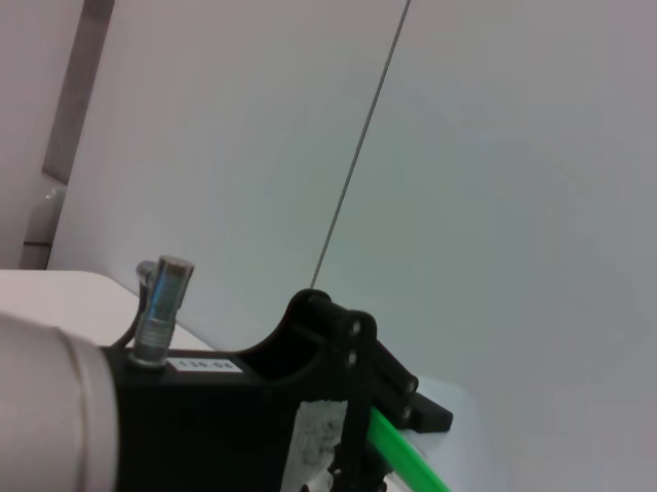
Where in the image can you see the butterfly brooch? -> not found
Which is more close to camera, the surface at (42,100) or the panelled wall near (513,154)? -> panelled wall near (513,154)
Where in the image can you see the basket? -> not in view
